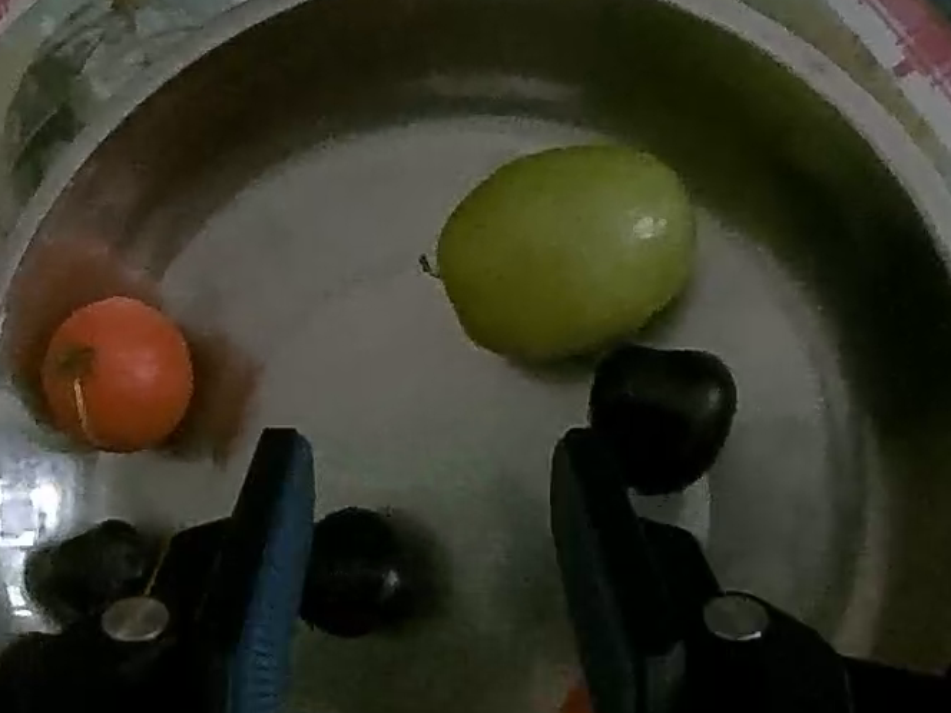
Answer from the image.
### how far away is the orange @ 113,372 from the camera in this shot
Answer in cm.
18.4 centimetres

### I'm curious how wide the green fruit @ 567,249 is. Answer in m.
0.048 metres

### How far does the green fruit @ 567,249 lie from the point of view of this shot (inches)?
6.1 inches

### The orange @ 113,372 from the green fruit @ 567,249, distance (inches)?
4.0 inches

